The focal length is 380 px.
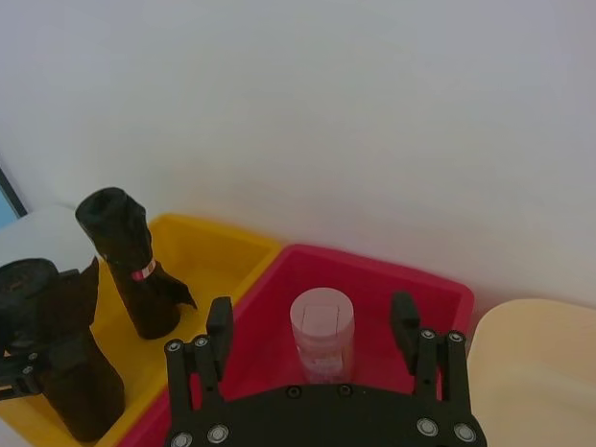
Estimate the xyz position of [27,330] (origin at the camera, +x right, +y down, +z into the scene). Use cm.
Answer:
(-15.2, 6.0, 20.9)

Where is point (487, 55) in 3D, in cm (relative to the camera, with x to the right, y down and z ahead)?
(11.9, -10.6, 23.5)

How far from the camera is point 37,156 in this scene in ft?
2.026

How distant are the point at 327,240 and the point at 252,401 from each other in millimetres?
286

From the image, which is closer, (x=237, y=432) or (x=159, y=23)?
(x=237, y=432)

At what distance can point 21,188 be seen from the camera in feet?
2.402

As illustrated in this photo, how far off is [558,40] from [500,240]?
5.67 inches

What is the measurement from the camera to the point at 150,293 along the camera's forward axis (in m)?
0.357

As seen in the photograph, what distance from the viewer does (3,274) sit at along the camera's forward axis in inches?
8.71

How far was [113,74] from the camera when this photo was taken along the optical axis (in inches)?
16.48

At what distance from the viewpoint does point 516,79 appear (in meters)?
0.234

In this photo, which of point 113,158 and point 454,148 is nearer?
point 454,148

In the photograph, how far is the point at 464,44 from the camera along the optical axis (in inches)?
9.37

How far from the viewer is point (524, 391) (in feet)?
1.000

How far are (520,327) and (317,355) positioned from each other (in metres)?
0.163

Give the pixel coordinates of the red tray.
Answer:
(415, 286)

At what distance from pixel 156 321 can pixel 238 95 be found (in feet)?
0.773

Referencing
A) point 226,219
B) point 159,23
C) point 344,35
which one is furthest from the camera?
point 226,219
